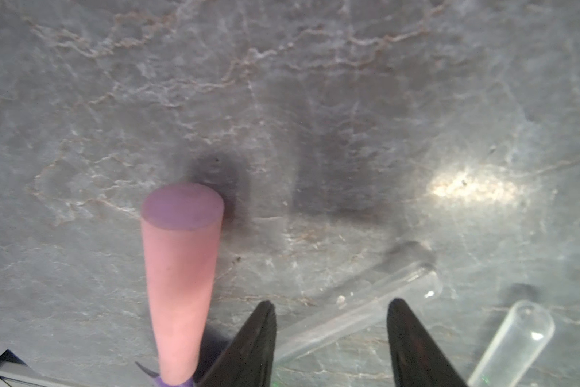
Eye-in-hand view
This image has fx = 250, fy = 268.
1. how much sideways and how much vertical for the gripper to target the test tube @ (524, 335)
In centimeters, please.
8.5 cm to the right / 1.7 cm down
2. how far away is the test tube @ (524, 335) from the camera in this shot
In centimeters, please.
around 10.6 cm
